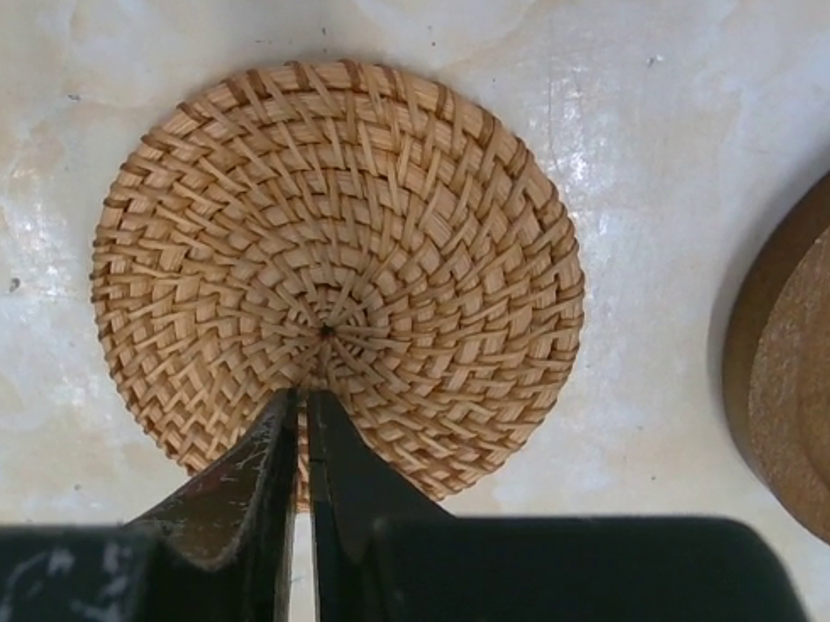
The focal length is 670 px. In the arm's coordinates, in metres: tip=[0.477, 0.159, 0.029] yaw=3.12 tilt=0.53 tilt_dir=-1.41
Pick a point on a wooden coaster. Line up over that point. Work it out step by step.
Wooden coaster: pixel (791, 356)
Going straight down, the gripper lands at: (306, 379)
Offset right in the picture ~ 0.100 m
Offset up in the picture ~ 0.016 m
Picture right, in the arm's axes = (cos(yaw), sin(yaw)) = (cos(3.12), sin(3.12)) = (-1.000, 0.022)
Picture up, in the arm's axes = (-sin(yaw), cos(yaw)) = (-0.022, -1.000)
Move = offset right * picture right + offset up * picture up = 0.100 * (-1.000, 0.022) + 0.016 * (-0.022, -1.000) = (-0.100, -0.014) m
Goal = tip + move = (0.477, 0.159) + (-0.100, -0.014) = (0.377, 0.145) m
Distance to move = sqrt((-0.100)**2 + (-0.014)**2) = 0.101 m
Lined up before moving (within 0.02 m)? 0.101 >= 0.02, so no
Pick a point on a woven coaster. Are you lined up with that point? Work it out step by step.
Woven coaster: pixel (337, 226)
Going straight down, the gripper lands at: (306, 379)
Offset right in the picture ~ 0.007 m
Offset up in the picture ~ 0.038 m
Picture right, in the arm's axes = (cos(yaw), sin(yaw)) = (cos(3.12), sin(3.12)) = (-1.000, 0.022)
Picture up, in the arm's axes = (-sin(yaw), cos(yaw)) = (-0.022, -1.000)
Move = offset right * picture right + offset up * picture up = 0.007 * (-1.000, 0.022) + 0.038 * (-0.022, -1.000) = (-0.008, -0.038) m
Goal = tip + move = (0.477, 0.159) + (-0.008, -0.038) = (0.469, 0.121) m
Distance to move = sqrt((-0.008)**2 + (-0.038)**2) = 0.039 m
Lined up (within 0.02 m)? 0.039 >= 0.02, so no
